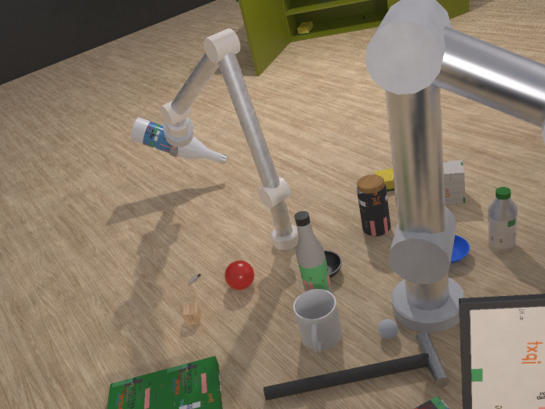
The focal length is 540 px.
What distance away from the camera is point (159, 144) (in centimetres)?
168.1

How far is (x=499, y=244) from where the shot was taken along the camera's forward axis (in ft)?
3.949

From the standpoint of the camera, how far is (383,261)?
50.37 inches

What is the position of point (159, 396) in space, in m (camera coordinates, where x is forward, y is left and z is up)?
(1.052, 0.220, -0.373)

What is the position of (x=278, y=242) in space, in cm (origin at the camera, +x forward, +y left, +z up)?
(137.8, -1.6, -9.6)

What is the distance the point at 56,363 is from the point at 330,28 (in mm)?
2196

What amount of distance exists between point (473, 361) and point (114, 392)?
777mm

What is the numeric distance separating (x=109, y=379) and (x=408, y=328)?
25.16 inches

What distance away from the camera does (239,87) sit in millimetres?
1206

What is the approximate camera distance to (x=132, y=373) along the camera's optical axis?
45.48 inches

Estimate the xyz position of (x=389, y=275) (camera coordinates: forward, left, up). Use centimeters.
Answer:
(123.4, -26.5, -16.2)

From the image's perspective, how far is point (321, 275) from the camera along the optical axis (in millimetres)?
1152

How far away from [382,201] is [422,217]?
0.347 meters

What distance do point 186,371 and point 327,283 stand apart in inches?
13.64

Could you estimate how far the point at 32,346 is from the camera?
1294mm

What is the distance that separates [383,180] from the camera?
4.257 ft

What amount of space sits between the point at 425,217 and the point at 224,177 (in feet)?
3.058

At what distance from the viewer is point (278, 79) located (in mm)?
2408
